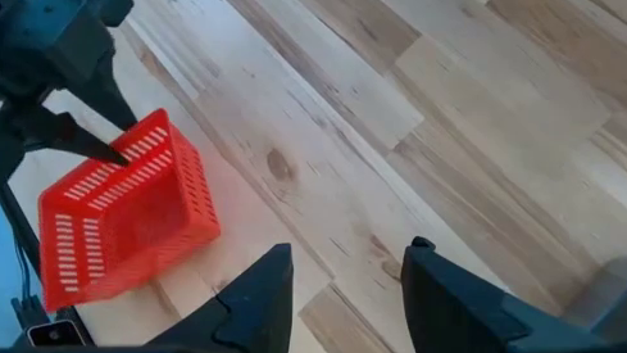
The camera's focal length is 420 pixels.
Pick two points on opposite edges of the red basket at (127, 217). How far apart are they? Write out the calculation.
Actual size ≈ 15.1 cm
Edge pixels: (41, 268), (201, 164)
Apparent size = √((201 - 41)² + (268 - 164)²) = 191 px
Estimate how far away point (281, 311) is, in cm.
8.2
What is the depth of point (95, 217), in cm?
39.1
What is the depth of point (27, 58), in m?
0.235
